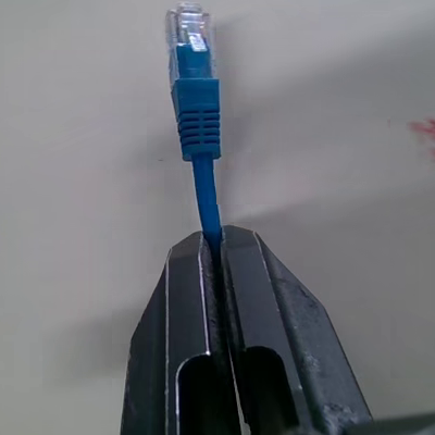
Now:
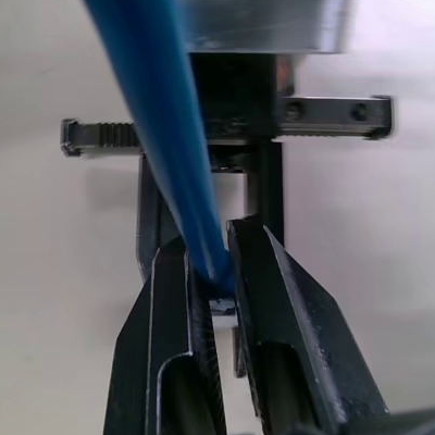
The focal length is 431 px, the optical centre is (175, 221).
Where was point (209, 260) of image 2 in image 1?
on the gripper
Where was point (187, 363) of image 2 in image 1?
on the gripper
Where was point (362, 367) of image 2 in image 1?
on the gripper
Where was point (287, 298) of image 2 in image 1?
on the gripper
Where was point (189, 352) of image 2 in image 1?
on the gripper
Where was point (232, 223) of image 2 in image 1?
on the gripper
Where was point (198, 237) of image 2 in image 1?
on the gripper
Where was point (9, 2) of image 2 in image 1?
out of view
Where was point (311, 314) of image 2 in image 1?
on the gripper
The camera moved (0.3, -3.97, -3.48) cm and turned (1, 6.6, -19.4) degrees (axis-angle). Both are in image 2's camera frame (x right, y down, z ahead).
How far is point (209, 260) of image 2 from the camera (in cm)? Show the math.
In image 1: it moves with the camera, so can't triangulate
Depth ~ 7.5 cm
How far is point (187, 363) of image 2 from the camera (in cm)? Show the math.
In image 1: it moves with the camera, so can't triangulate
Depth ~ 6.4 cm
